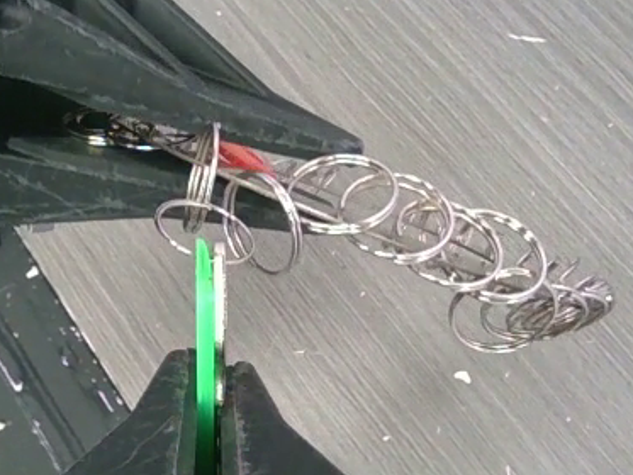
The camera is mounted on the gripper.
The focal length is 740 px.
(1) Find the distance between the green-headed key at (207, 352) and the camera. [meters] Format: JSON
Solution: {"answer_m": 0.111}
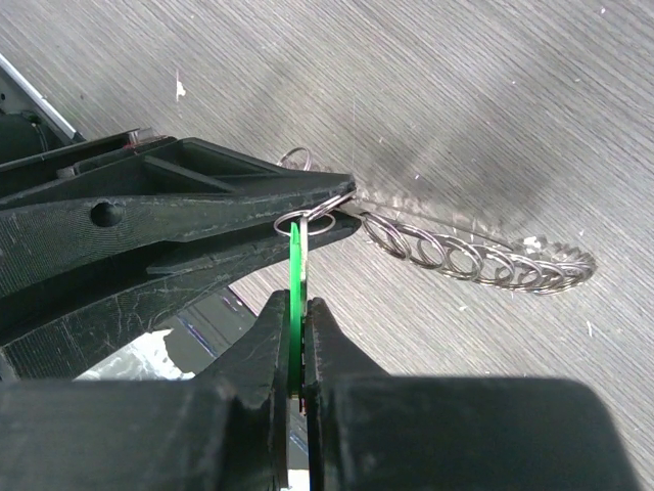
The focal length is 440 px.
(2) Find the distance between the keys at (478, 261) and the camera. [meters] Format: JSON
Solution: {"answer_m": 0.290}
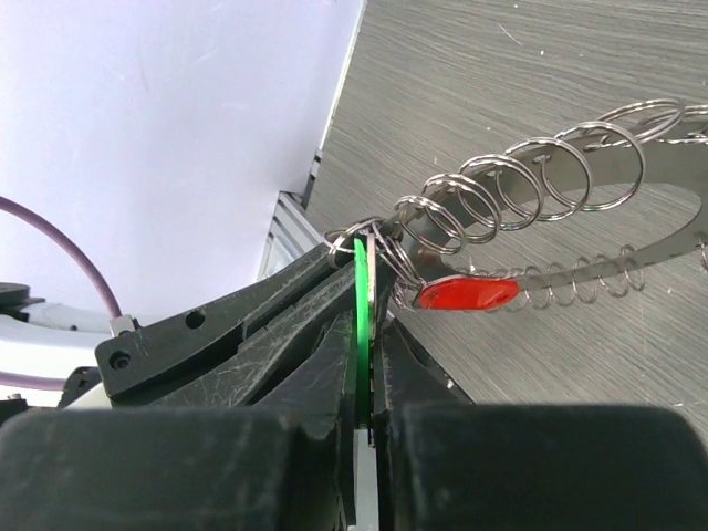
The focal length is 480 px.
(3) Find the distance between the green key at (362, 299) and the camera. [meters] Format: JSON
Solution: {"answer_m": 0.117}
